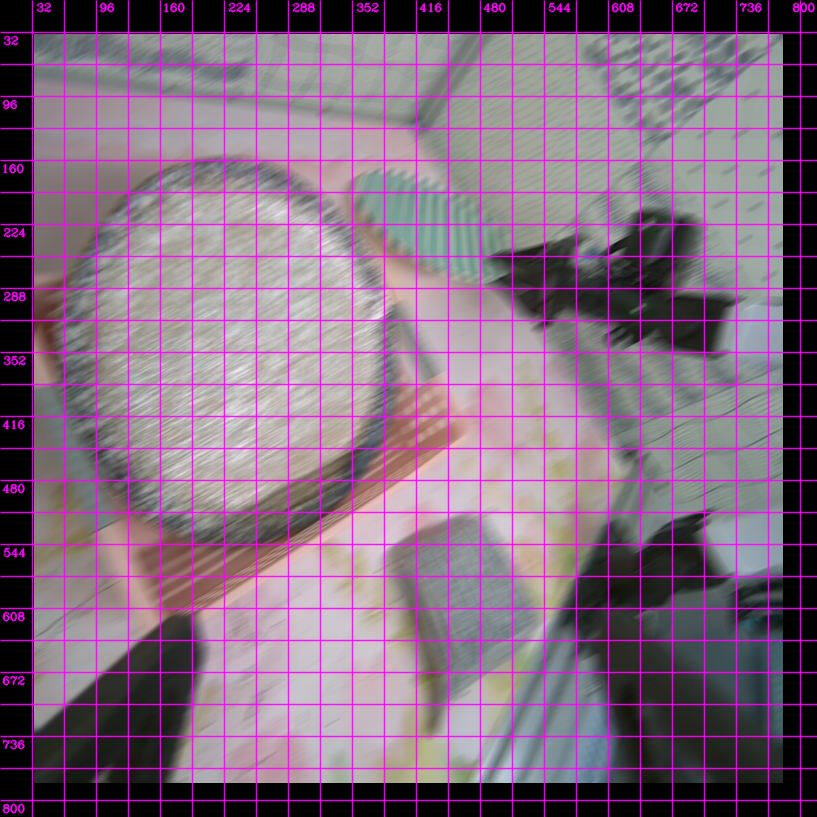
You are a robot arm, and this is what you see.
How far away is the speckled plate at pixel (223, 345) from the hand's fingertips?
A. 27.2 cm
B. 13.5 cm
A
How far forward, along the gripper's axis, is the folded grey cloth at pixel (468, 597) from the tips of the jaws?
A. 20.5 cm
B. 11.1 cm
A
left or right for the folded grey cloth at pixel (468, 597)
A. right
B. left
A
